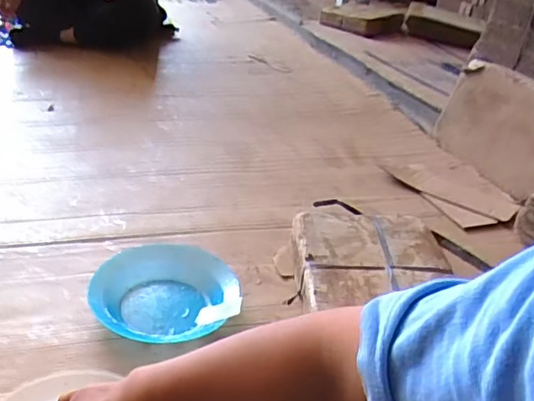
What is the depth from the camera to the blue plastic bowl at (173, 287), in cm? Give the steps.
Edge pixels: (87, 293), (242, 293)
Actual span across the view: about 23.5 cm
Apparent span = 242 - 87 = 155 px
Focal length: about 550 px
Distance from the camera = focal length * actual span / apparent span = 550 * 23.5 / 155 = 83.4 cm
